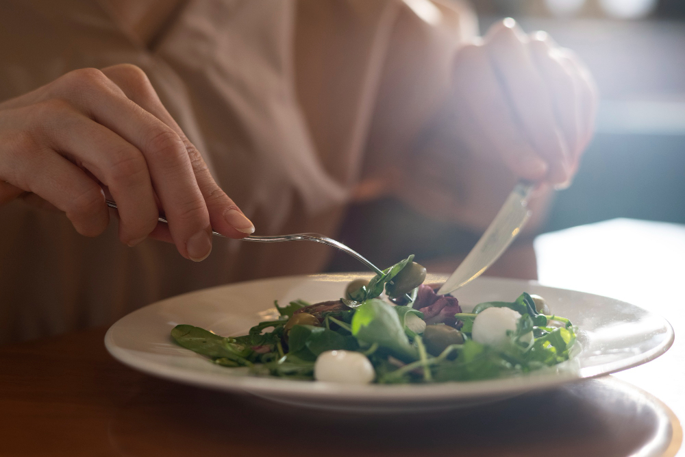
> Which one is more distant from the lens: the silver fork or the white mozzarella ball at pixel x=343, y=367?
silver fork
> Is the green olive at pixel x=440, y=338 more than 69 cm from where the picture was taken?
no
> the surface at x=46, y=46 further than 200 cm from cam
no
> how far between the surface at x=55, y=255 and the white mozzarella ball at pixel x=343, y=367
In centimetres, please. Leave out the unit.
38.8
